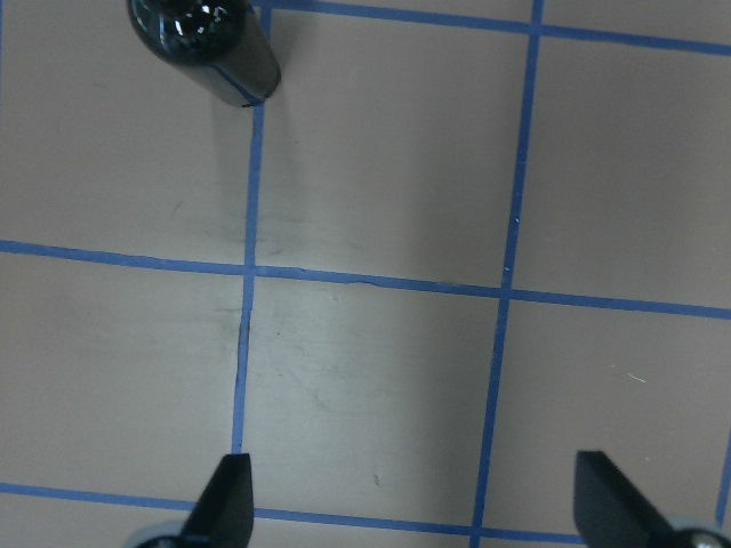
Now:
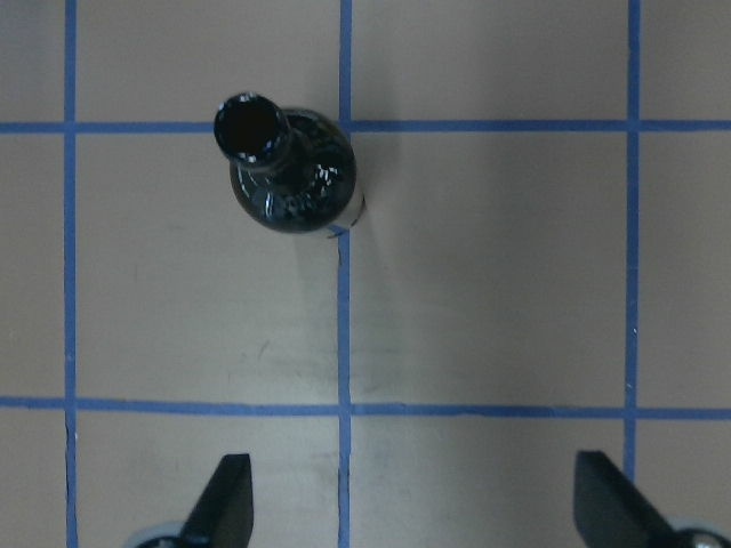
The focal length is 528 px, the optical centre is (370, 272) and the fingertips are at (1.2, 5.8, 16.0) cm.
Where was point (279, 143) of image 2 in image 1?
out of view
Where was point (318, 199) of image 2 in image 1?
[207, 33]
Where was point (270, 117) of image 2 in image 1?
out of view
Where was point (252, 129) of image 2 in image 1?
out of view
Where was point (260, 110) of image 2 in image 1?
out of view
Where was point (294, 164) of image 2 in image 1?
out of view
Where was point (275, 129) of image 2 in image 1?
out of view
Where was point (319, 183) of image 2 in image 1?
[207, 16]
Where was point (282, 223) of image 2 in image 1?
[178, 56]
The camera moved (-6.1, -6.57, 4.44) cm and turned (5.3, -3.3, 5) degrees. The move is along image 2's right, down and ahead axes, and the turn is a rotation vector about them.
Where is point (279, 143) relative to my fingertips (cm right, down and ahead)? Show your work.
Match in image 1: out of view, so can't triangulate
Estimated depth: about 20.4 cm
Right of the camera = (x - centre x) * depth / focal length = (279 - 370) * 20.4 / 528 = -3.5 cm
Down from the camera = (y - centre y) * depth / focal length = (143 - 272) * 20.4 / 528 = -5.0 cm
From the fingertips = (right, down, depth) - fingertips = (-3.5, -5.0, 20.4) - (1.2, 5.8, 16.0) = (-4.7, -10.8, 4.4) cm
Is that point where the fingertips would close? no
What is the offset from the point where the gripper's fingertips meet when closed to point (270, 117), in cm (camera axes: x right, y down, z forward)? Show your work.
Match in image 1: out of view, so can't triangulate
Estimated depth: about 20.1 cm
Right of the camera = (x - centre x) * depth / focal length = (270 - 370) * 20.1 / 528 = -3.8 cm
Down from the camera = (y - centre y) * depth / focal length = (117 - 272) * 20.1 / 528 = -5.9 cm
From the fingertips = (right, down, depth) - fingertips = (-3.8, -5.9, 20.1) - (1.2, 5.8, 16.0) = (-5.0, -11.7, 4.1) cm
Is that point where the fingertips would close? no
